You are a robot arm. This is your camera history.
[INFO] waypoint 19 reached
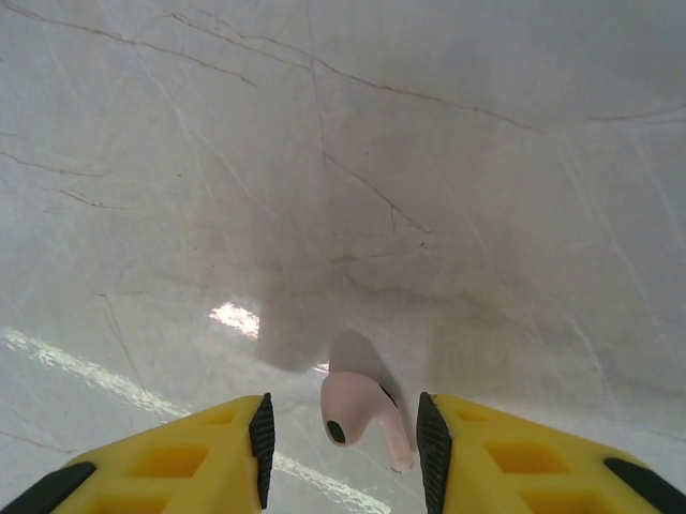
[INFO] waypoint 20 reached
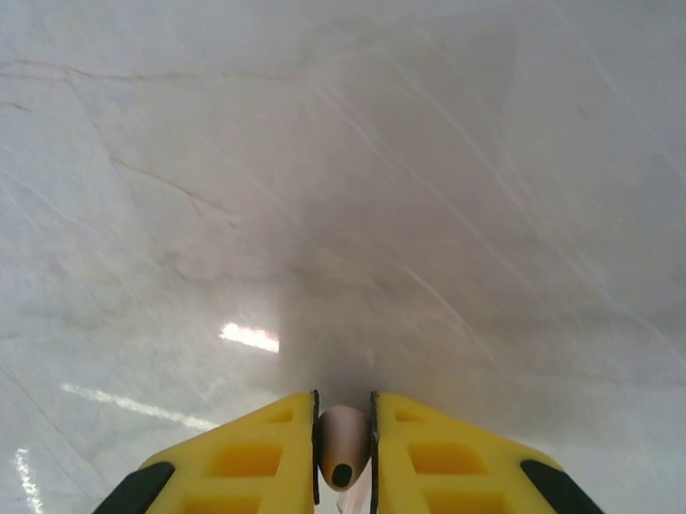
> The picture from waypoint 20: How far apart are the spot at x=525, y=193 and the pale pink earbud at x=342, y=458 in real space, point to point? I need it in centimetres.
approximately 6.0 centimetres
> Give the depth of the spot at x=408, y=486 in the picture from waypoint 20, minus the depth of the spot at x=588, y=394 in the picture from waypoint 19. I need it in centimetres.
-3.8 centimetres
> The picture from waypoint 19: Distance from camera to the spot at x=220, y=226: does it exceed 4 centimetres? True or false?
true
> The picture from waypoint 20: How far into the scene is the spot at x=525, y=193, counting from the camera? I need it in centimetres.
approximately 7.3 centimetres
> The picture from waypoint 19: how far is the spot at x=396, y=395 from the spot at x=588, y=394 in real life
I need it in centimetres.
approximately 4.3 centimetres
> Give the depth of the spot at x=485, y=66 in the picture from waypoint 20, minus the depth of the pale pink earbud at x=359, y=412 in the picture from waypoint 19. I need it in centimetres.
-2.2 centimetres
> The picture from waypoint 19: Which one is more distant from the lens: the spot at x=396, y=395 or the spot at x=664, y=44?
the spot at x=396, y=395
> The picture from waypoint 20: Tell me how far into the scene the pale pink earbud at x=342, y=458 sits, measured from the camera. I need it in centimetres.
approximately 8.0 centimetres
